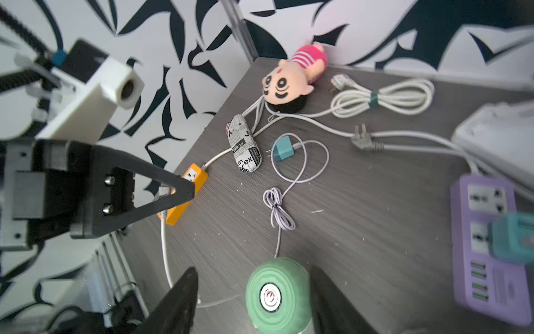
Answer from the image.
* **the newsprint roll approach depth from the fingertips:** 36.2 cm.
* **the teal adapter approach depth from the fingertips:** 32.8 cm.
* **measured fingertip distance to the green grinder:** 16.0 cm.
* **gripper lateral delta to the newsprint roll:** 3.5 cm to the left.
